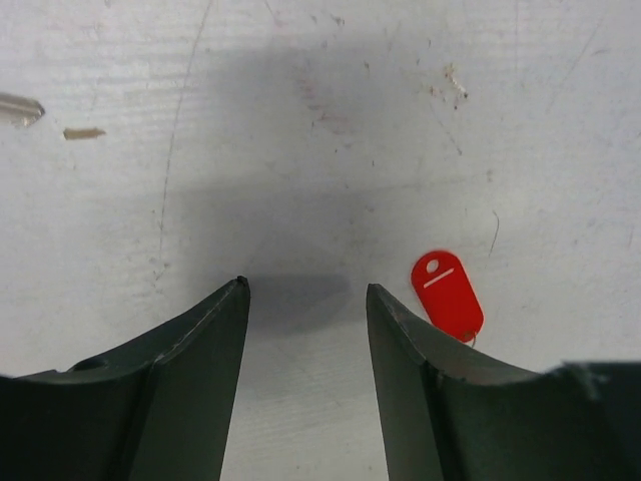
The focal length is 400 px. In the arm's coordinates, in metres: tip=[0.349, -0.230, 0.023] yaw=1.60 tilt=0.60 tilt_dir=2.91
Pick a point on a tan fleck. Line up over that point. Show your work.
Tan fleck: pixel (83, 133)
Spot straight below the gripper: (302, 281)
Offset right in the image ≈ -0.071 m
Offset up in the image ≈ 0.058 m
Image right, in the arm's axes = (cos(yaw), sin(yaw)) = (cos(1.60), sin(1.60)) = (-0.029, 1.000)
Image up, in the arm's axes = (-sin(yaw), cos(yaw)) = (-1.000, -0.029)
Move = offset right · image right + offset up · image up = -0.071 · (-0.029, 1.000) + 0.058 · (-1.000, -0.029) = (-0.056, -0.073) m
Goal = tip + move = (0.349, -0.230) + (-0.056, -0.073) = (0.293, -0.303) m
Length of the move = √((-0.056)² + (-0.073)²) = 0.092 m
Lined up to begin with (within 0.02 m)? 0.092 ≥ 0.02, so no
